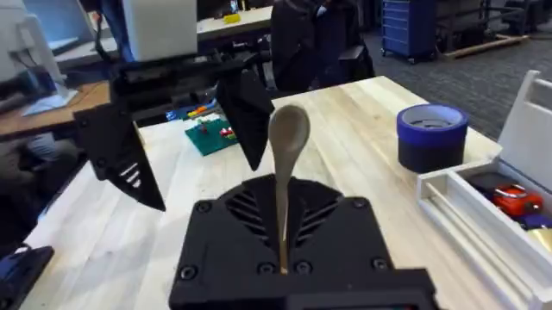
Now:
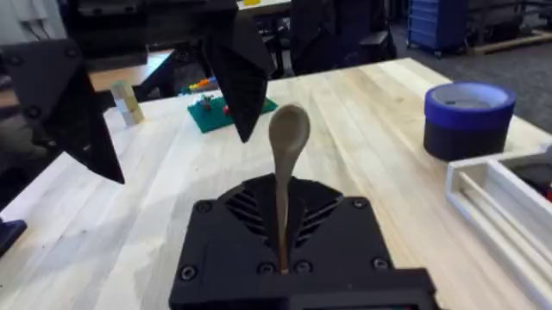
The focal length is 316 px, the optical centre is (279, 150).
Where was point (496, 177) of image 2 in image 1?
[455, 186]
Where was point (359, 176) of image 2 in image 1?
[345, 189]
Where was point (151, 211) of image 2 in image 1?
[167, 231]
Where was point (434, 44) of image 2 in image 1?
[407, 51]
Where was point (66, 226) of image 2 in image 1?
[92, 249]
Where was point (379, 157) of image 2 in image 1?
[362, 171]
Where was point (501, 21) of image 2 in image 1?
[468, 27]
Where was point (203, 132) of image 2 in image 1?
[203, 155]
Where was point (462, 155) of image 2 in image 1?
[428, 168]
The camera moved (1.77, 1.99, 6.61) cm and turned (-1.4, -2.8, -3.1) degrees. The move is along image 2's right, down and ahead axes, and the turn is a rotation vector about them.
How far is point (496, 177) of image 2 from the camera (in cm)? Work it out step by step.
Same point in image 1: (455, 186)
Lens distortion: small
Corrected for the turn = (455, 186) rotated by (1.4, 2.8, 3.1) degrees = (473, 189)
Shift in x = 473 - 496 = -23 px
Pixels from centre = 473 - 279 = 194 px
Depth = (focal length * move right - pixels from centre * move ahead) / shift = (316 * 1.77 - 194 * 6.61) / (-23) = (559.32 - 1282.34) / (-23) = -723.02 / (-23) = 31.4 cm
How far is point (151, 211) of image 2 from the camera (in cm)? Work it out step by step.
Same point in image 1: (167, 231)
Lens distortion: small
Corrected for the turn = (167, 231) rotated by (1.4, 2.8, 3.1) degrees = (181, 216)
Shift in x = 181 - 151 = 30 px
Pixels from centre = 181 - 279 = -98 px
Depth = (focal length * move right - pixels from centre * move ahead) / shift = (316 * 1.77 - (-98) * 6.61) / 30 = (559.32 - (-647.78)) / 30 = 1207.1 / 30 = 40.2 cm
